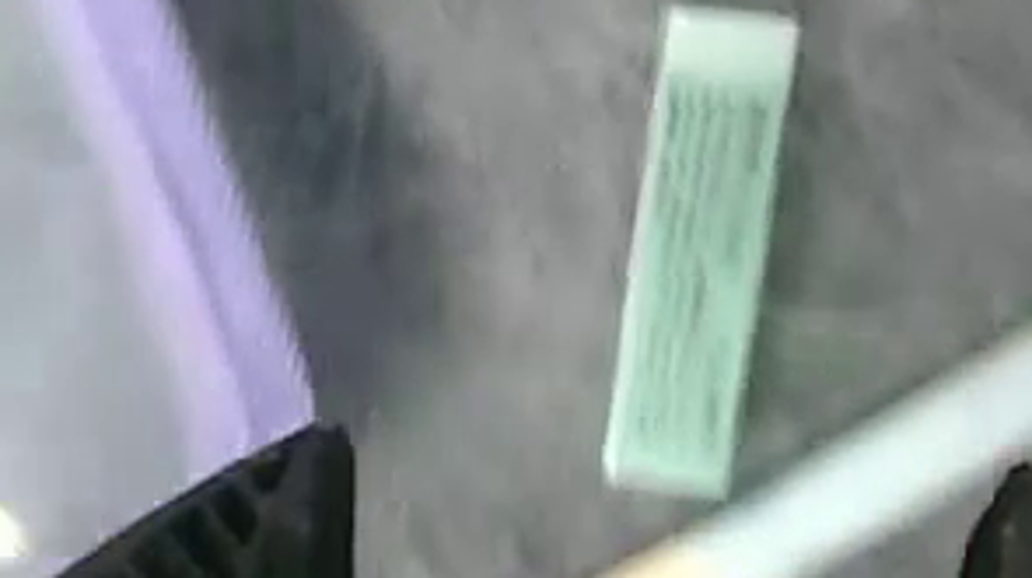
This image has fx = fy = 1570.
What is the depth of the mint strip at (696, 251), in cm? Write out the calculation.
Actual size ≈ 1.7 cm
Opposite edges: (629, 242), (768, 261)
Apparent size = sqrt((768 - 629)^2 + (261 - 242)^2) = 140 px
Distance = focal length * actual size / apparent size = 1570 * 1.7 / 140 = 19.1 cm
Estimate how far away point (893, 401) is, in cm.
20.6
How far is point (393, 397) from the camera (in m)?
0.211
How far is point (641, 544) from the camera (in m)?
0.211
